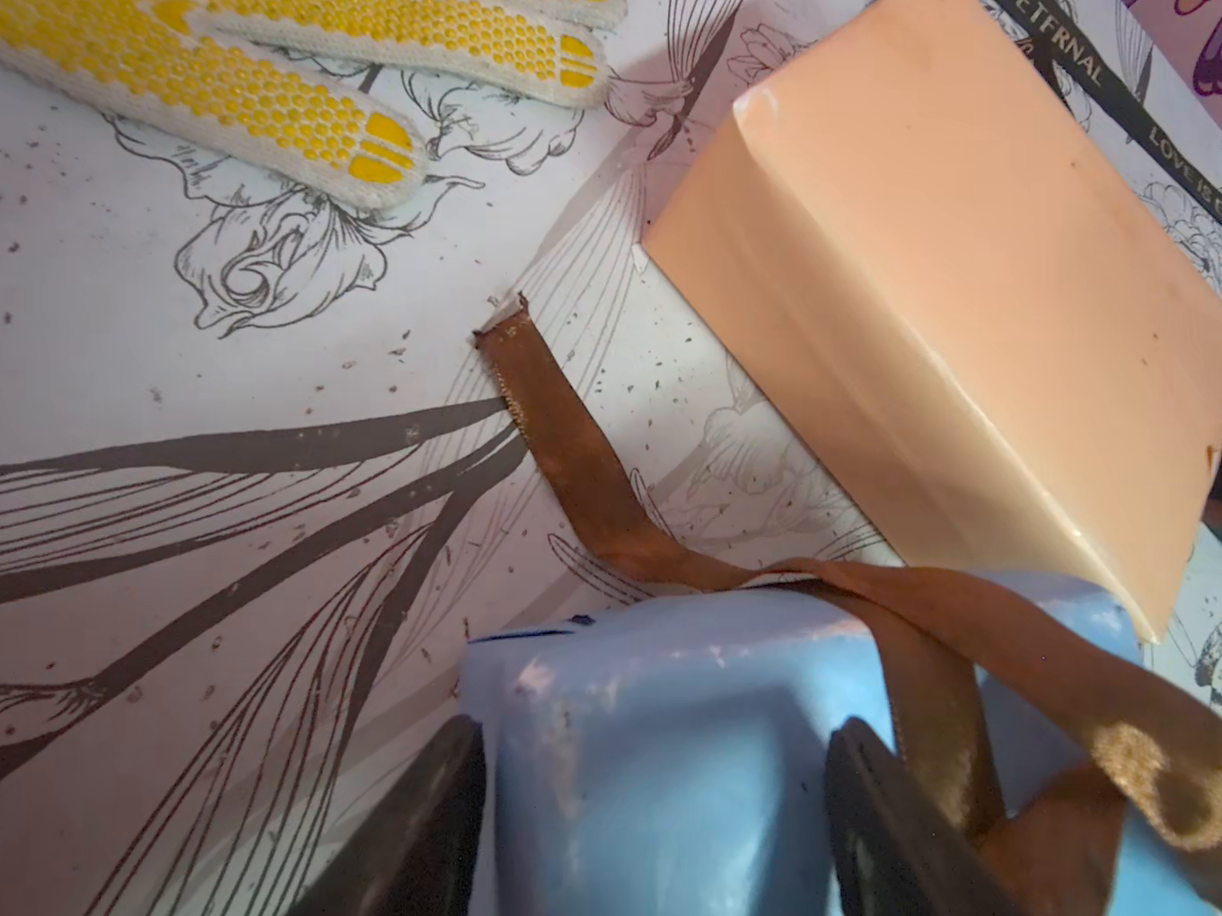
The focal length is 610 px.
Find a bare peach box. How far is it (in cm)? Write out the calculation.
Pixel: (905, 238)
Opposite edges: (771, 76), (1183, 571)
Apparent size = sqrt((1183 - 771)^2 + (571 - 76)^2) = 644 px
Real size: about 16.5 cm
Distance from the camera = focal length * real size / apparent size = 610 * 16.5 / 644 = 15.6 cm
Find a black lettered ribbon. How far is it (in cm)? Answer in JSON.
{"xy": [1055, 44], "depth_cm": 33.8}
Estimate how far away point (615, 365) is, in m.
0.188
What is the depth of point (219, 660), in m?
0.133
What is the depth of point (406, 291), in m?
0.171
